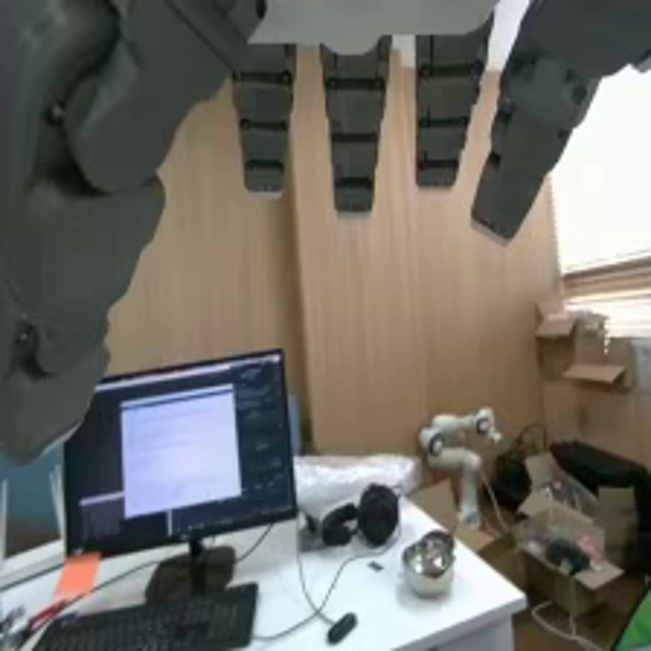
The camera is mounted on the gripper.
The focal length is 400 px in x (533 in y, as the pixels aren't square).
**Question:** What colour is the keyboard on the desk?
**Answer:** Black

**Question:** Of the two, the metal pot seen at column 428, row 565 and the spot at column 231, row 300, which one is farther back?
**Answer:** The spot at column 231, row 300.

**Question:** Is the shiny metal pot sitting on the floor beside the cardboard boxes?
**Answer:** No, the shiny metal pot is sitting on the white desk.

**Question:** The spot at column 318, row 219 — depth in centimetres? No need to be exact.
**Answer:** Roughly 267 centimetres.

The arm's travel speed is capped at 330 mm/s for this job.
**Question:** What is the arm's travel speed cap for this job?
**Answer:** 330 mm/s

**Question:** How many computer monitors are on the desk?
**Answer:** There is one computer monitor on the desk.

